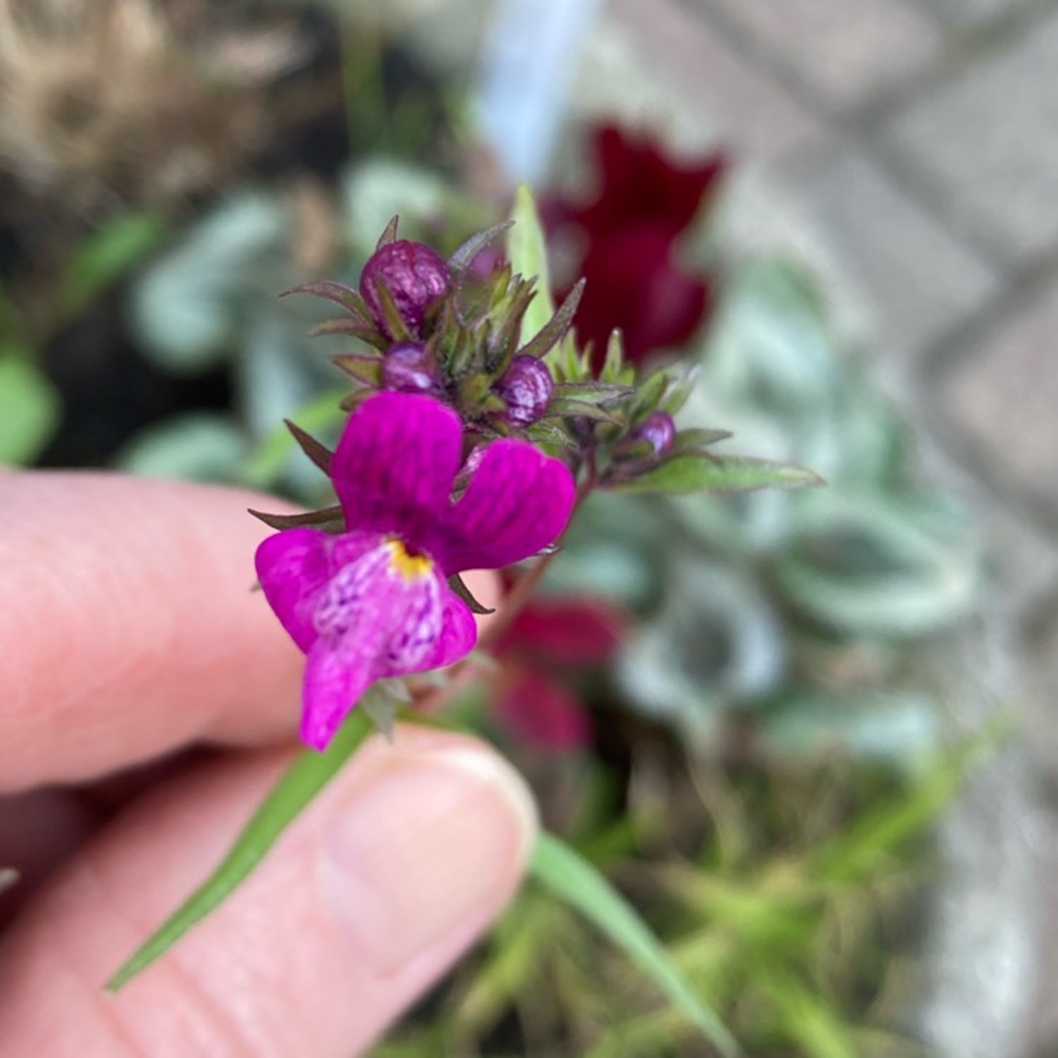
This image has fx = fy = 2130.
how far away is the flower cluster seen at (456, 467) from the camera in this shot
10.8 cm or so.

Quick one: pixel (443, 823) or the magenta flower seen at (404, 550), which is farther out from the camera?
That would be pixel (443, 823).

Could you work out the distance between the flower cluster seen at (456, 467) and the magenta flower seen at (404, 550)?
Roughly 0.5 cm.

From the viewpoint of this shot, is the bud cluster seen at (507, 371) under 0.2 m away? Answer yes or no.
yes

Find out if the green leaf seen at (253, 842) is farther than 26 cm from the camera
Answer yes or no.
no

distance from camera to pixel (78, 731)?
About 15.7 cm.

